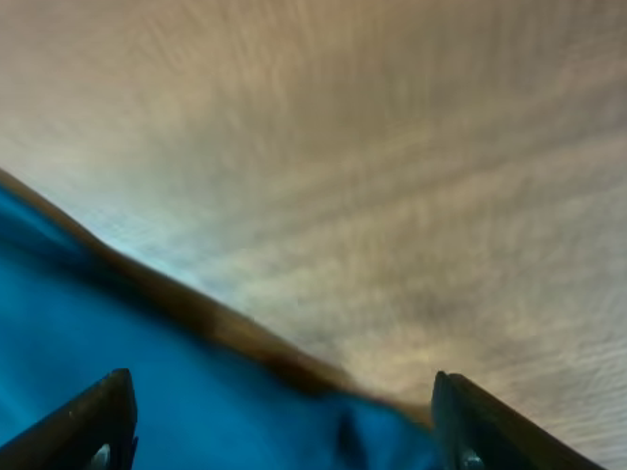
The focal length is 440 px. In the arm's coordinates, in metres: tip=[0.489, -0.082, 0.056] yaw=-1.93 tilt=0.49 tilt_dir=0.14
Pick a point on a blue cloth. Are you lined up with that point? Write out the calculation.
Blue cloth: pixel (0, 326)
Spot straight below the gripper: (339, 327)
Offset right in the picture ~ -0.153 m
Offset up in the picture ~ -0.009 m
Picture right, in the arm's axes = (cos(yaw), sin(yaw)) = (cos(-1.93), sin(-1.93)) = (-0.352, -0.936)
Picture up, in the arm's axes = (-sin(yaw), cos(yaw)) = (0.936, -0.352)
Move = offset right * picture right + offset up * picture up = -0.153 * (-0.352, -0.936) + (-0.009) * (0.936, -0.352) = (0.045, 0.146) m
Goal = tip + move = (0.489, -0.082) + (0.045, 0.146) = (0.534, 0.064) m
Length of the move = sqrt(0.045**2 + 0.146**2) = 0.153 m
Lined up (within 0.02 m)? 0.153 >= 0.02, so no
